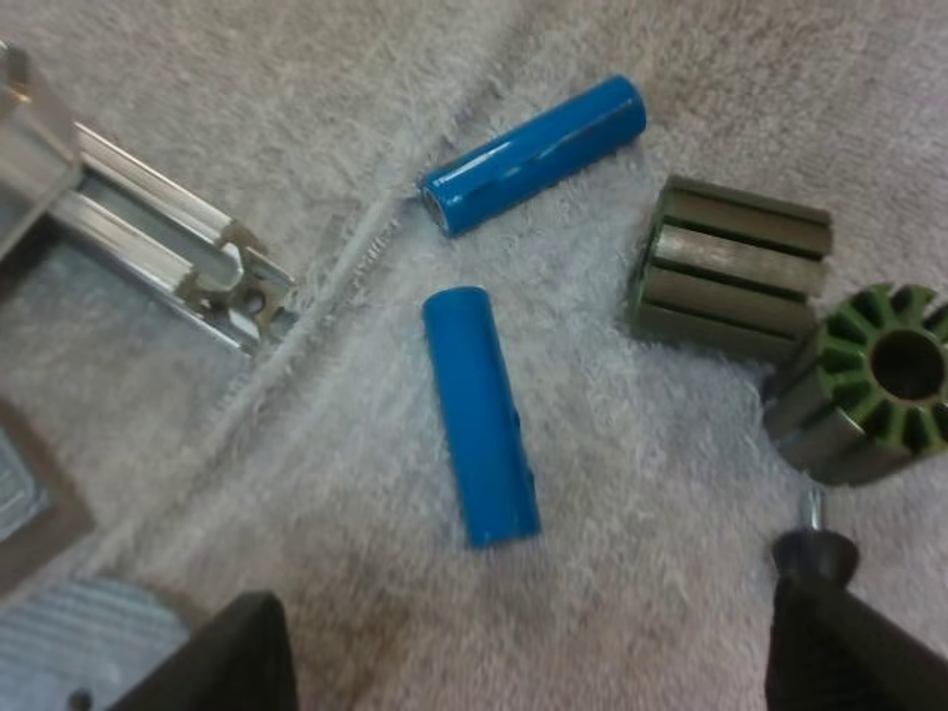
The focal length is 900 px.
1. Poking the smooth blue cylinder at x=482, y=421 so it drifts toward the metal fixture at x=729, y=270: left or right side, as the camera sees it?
left
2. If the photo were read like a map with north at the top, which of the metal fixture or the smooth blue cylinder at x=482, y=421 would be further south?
the smooth blue cylinder
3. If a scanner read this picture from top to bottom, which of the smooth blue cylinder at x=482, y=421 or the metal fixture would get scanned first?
the metal fixture
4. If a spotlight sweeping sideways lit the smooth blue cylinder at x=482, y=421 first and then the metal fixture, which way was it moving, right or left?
right
